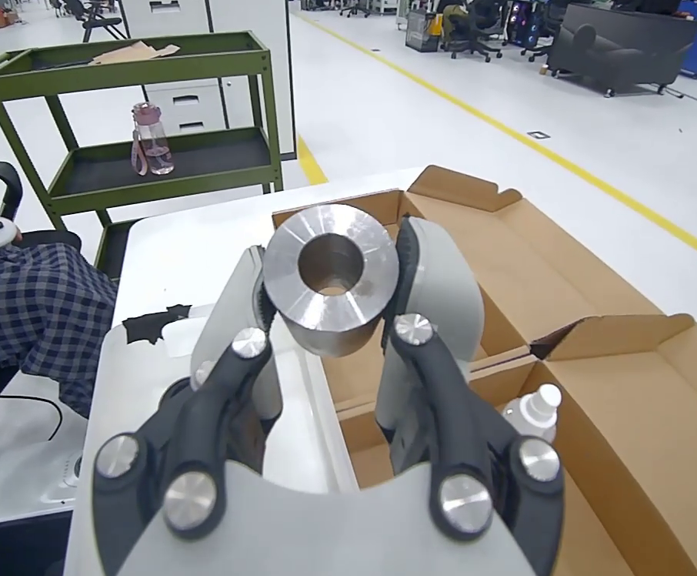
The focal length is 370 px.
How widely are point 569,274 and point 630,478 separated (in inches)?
12.93

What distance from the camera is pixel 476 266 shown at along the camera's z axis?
460mm

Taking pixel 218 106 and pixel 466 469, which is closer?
pixel 466 469

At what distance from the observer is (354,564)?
5.5cm

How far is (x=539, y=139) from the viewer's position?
2.32 m

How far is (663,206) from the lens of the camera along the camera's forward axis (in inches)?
69.86

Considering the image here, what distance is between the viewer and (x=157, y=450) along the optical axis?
0.08 metres

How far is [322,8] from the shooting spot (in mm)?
5368

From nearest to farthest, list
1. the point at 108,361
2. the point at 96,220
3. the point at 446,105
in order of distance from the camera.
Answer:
the point at 108,361
the point at 96,220
the point at 446,105

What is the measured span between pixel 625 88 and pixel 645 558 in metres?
4.28

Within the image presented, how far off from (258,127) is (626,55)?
333.4cm

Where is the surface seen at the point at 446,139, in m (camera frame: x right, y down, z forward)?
(0.615, -0.942, 2.273)

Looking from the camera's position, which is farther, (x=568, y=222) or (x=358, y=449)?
(x=568, y=222)

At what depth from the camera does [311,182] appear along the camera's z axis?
1841 millimetres

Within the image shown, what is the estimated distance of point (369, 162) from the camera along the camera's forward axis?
2012 millimetres

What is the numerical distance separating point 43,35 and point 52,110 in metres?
4.75

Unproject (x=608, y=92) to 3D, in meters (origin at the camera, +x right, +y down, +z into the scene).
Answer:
(2.329, -1.734, 3.035)

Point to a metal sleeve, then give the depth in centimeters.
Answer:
(329,311), 10.5 centimeters
